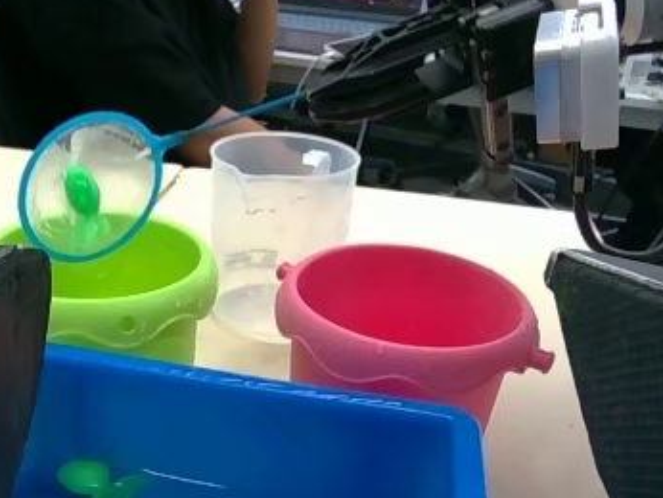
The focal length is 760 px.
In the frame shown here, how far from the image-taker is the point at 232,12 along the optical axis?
117.1 cm

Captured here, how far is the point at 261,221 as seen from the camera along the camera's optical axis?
424mm

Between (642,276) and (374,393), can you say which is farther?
(374,393)

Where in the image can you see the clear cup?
(282, 221)

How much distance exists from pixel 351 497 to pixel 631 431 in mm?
215

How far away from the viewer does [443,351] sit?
0.960ft

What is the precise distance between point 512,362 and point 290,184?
0.159m

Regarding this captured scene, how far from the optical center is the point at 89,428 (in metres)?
0.285

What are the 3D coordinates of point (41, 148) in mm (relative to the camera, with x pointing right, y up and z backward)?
(-126, 44, -318)

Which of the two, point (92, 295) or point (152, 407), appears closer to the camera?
point (152, 407)

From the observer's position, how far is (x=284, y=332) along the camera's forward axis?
12.69 inches

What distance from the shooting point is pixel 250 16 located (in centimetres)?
112.6

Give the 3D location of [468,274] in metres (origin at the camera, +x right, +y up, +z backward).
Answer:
(0.063, -0.013, -0.363)

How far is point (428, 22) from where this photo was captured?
0.361 m

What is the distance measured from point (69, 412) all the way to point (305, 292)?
0.399ft

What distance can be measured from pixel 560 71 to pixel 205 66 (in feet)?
2.953

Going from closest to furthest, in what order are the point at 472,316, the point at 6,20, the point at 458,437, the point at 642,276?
1. the point at 642,276
2. the point at 458,437
3. the point at 472,316
4. the point at 6,20

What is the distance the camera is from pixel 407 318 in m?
0.383
